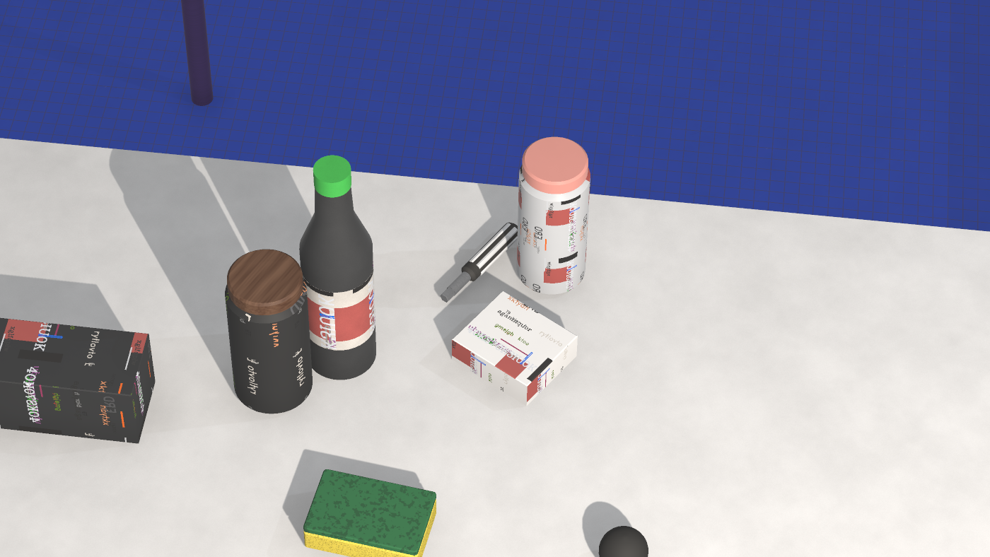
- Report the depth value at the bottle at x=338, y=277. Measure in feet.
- 7.2 feet
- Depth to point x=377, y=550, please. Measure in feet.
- 7.1 feet
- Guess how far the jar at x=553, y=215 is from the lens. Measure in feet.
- 7.5 feet
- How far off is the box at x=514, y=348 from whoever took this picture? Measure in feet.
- 7.5 feet
